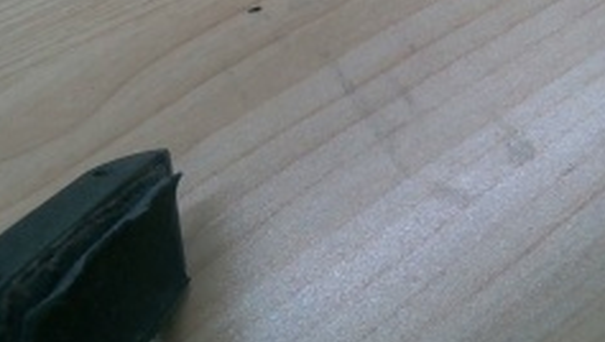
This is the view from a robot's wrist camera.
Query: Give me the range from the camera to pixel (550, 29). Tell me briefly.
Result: About 11.2 centimeters from the camera.
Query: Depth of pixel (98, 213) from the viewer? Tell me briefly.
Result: Maybe 7.4 centimeters.
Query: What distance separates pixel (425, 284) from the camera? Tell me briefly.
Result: 9.6 centimeters from the camera.
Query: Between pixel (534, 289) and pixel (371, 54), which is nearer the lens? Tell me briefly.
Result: Pixel (534, 289), I think.
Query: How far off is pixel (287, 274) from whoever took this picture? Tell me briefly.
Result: It's 10.1 centimeters away.
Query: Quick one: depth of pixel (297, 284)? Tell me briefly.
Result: It's 10.0 centimeters away.
